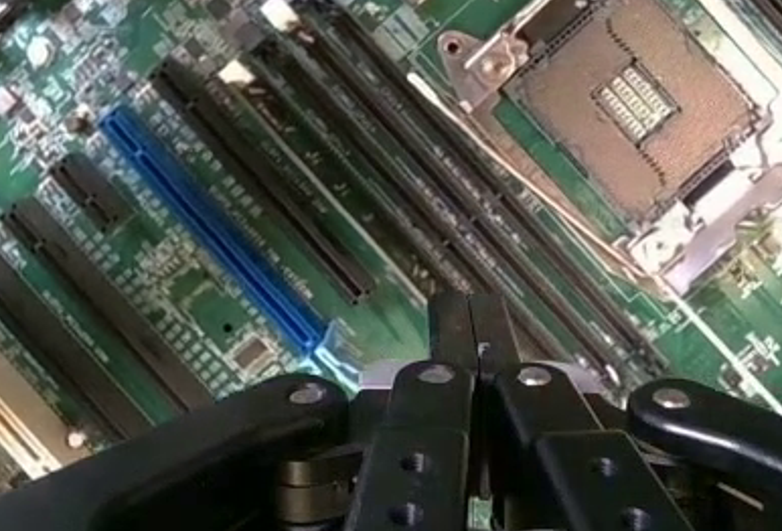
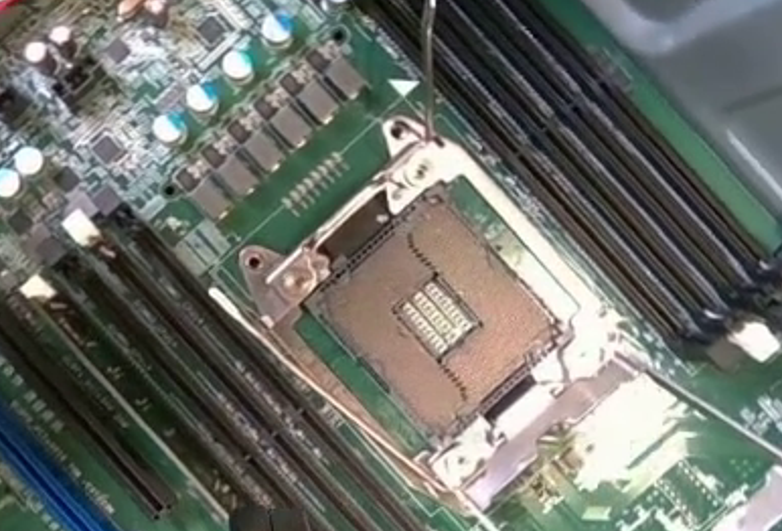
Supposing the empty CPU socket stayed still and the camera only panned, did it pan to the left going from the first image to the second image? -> No.
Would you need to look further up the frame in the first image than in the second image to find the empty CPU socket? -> Yes.
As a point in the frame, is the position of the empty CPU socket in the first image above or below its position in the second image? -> Above.
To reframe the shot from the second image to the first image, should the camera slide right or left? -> Left.
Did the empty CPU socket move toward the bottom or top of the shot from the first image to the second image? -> Bottom.
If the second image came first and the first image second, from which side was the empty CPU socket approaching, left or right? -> Left.
